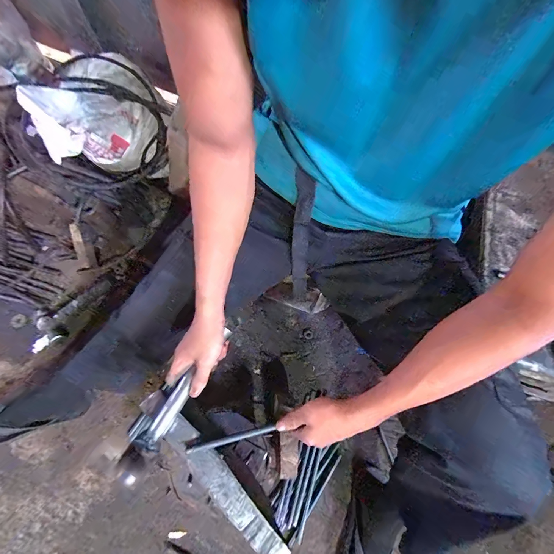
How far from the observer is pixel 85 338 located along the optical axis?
2.813 feet

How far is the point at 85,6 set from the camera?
2.904 ft

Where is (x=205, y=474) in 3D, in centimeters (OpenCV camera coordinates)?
(-10.7, 29.9, 42.5)

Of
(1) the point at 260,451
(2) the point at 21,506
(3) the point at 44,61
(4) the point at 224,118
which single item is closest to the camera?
(4) the point at 224,118

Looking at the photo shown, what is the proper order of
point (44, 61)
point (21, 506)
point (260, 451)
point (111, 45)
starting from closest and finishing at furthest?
1. point (260, 451)
2. point (21, 506)
3. point (111, 45)
4. point (44, 61)

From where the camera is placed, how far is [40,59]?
1054 millimetres

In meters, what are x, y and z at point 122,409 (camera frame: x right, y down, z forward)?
(-0.418, 0.361, 0.780)

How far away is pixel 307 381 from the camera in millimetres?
818

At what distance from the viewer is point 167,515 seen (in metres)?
0.710

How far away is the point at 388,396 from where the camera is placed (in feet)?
1.180

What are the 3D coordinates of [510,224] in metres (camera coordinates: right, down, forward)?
(0.460, -0.101, 0.563)

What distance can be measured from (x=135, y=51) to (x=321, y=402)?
4.092ft

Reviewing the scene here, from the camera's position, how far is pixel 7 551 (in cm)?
68.4

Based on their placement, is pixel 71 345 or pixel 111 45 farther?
pixel 111 45

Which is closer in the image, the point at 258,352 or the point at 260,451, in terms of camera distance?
the point at 260,451

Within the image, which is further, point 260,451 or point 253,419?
point 253,419

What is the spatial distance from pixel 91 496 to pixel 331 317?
0.791 metres

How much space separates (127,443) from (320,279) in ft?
2.291

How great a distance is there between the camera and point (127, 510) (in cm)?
71.6

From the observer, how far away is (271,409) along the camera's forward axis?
785 millimetres

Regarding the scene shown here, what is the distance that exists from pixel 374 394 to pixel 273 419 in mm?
477

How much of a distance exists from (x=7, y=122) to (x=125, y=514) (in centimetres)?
105.6

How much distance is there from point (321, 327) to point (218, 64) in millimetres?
726
